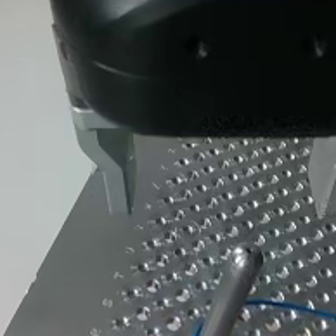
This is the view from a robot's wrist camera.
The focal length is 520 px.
Need depth of the upright post at column 238, row 265 from the camera.
1: 3.4 in
2: 1.7 in
3: 7.0 in
4: 14.4 in
3
What is the distance between the camera and the spot at column 28, row 318?
1: 27.1 in
2: 5.8 in
3: 12.5 in
4: 58.7 in
3
Find the distance between the spot at column 207, row 149 and the upright post at column 238, row 265.
1: 9.8 in
2: 6.8 in
1
Hey, which is nearer the camera, the spot at column 328, row 277 or the spot at column 207, row 149?
1: the spot at column 328, row 277
2: the spot at column 207, row 149
1
Depth to the spot at column 271, row 161, please.
1: 16.6 in
2: 9.2 in
1
